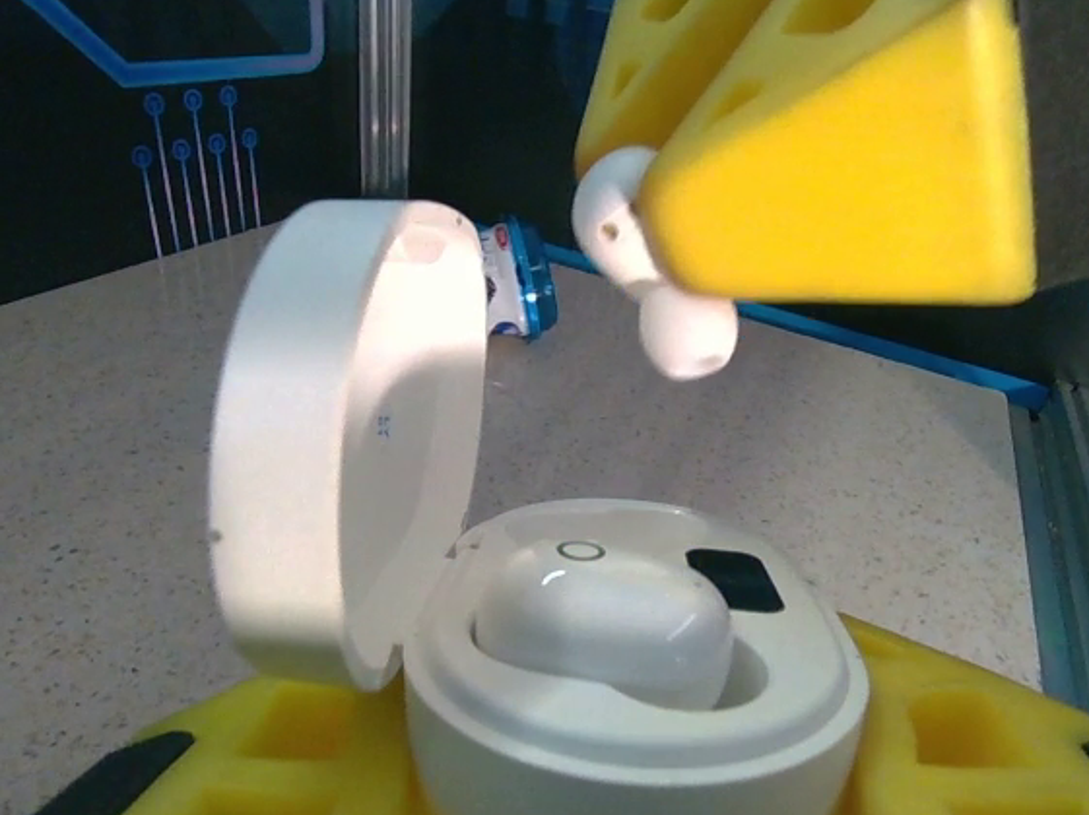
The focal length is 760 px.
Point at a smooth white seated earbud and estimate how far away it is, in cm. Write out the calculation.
Location: (585, 610)
Endpoints: (489, 586), (730, 651)
Apparent size = √((730 - 489)² + (651 - 586)²) = 250 px
Real size ≈ 2.0 cm
Distance = focal length × real size / apparent size = 760 × 2.0 / 250 = 6.1 cm
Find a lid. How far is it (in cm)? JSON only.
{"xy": [313, 371], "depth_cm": 4.5}
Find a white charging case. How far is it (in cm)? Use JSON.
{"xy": [299, 441], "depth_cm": 4.4}
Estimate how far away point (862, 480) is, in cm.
49.7
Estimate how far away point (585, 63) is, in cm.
73.9
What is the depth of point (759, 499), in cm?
46.3
